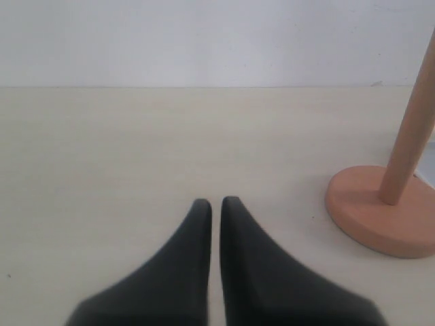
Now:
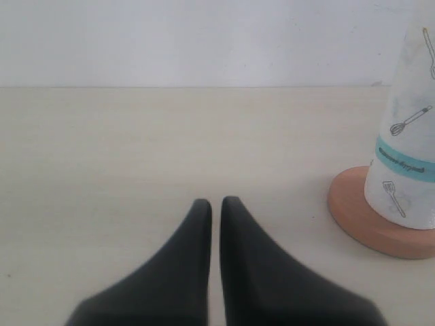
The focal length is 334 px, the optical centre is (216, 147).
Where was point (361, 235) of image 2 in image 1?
[360, 235]
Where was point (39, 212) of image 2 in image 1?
[38, 212]
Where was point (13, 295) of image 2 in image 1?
[12, 294]
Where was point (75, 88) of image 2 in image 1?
[75, 88]
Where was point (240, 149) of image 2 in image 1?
[240, 149]
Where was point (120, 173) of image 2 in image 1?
[119, 173]
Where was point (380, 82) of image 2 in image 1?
[379, 82]
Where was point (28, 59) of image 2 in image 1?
[27, 59]
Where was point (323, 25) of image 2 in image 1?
[323, 25]
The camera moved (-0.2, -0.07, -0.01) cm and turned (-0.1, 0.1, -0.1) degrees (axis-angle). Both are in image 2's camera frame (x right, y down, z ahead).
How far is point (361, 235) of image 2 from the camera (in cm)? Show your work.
Match in image 1: (360, 235)
Lens distortion: small
With the camera's turn undone = (360, 235) rotated by (0.1, -0.1, 0.1) degrees = (359, 235)
Shift in x = 359 - 361 = -2 px, too small to triangulate
Depth by eye ~ 33.6 cm
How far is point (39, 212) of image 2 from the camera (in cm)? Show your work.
Match in image 1: (38, 212)
Lens distortion: small
With the camera's turn undone = (38, 212) rotated by (0.1, -0.1, 0.1) degrees = (37, 211)
Shift in x = 37 - 39 = -2 px, too small to triangulate
Depth by eye ~ 37.4 cm
